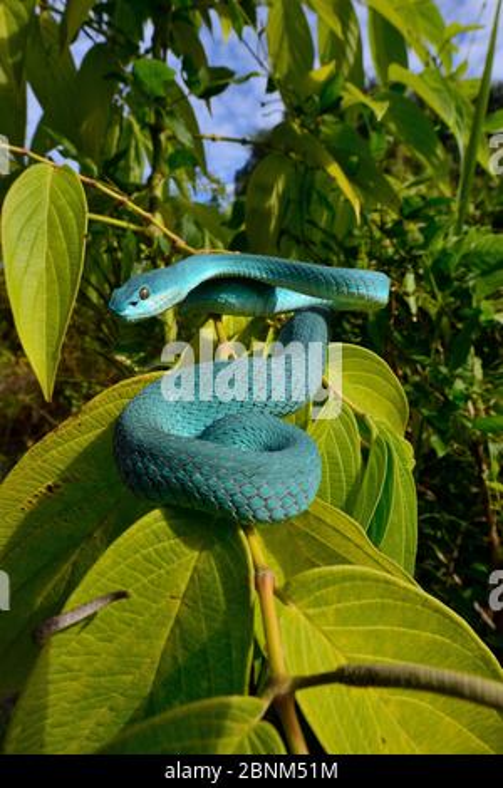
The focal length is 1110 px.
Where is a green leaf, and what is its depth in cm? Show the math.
Pixel: (143, 636)
Edges: (12, 751), (243, 537)
Span in the image = √((243 - 12)² + (751 - 537)²) = 315 px
Physical span ≈ 11.9 cm
Distance = focal length × physical span / span in the image = 1110 × 11.9 / 315 = 41.9 cm
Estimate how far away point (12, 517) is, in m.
0.516
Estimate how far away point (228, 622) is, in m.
0.425
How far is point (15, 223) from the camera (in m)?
0.575
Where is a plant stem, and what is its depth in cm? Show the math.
Pixel: (275, 646)
Edges: (252, 527), (295, 753)
Span in the image = √((295 - 252)² + (753 - 527)²) = 230 px
Physical span ≈ 8.3 cm
Distance = focal length × physical span / span in the image = 1110 × 8.3 / 230 = 40.1 cm
